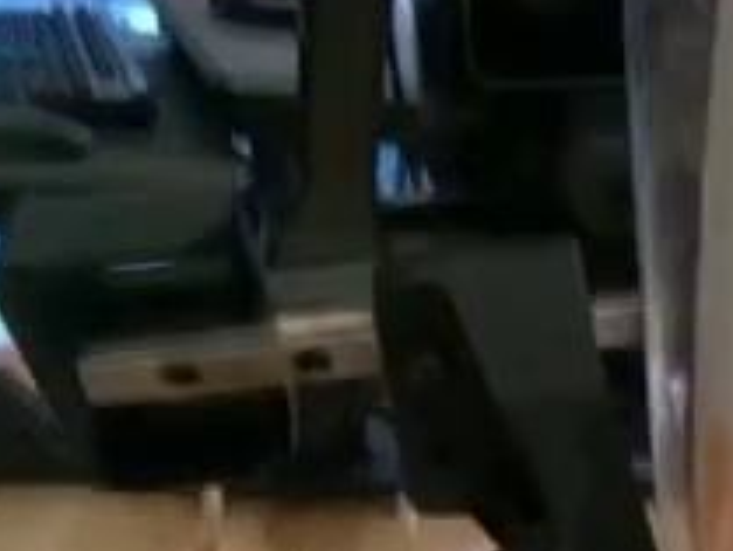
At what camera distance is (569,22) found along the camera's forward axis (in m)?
0.180

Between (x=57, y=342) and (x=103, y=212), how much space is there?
22mm

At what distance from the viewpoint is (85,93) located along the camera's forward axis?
3.707 feet

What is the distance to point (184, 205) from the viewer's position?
186mm

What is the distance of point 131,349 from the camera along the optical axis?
19.3 centimetres

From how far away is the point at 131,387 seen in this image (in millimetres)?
198

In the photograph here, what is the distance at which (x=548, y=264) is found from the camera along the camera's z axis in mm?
166

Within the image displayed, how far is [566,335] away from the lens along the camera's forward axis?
16.1cm

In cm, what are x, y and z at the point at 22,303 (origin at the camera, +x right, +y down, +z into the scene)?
(-4.8, 0.5, 18.4)

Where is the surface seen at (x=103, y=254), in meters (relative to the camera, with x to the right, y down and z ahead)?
(-0.036, -0.003, 0.179)

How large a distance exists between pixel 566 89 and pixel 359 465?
19.69 inches

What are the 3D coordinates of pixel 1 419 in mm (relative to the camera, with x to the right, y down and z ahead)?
(-185, 78, 670)

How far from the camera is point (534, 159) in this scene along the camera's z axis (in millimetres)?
188

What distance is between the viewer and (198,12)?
1.281m
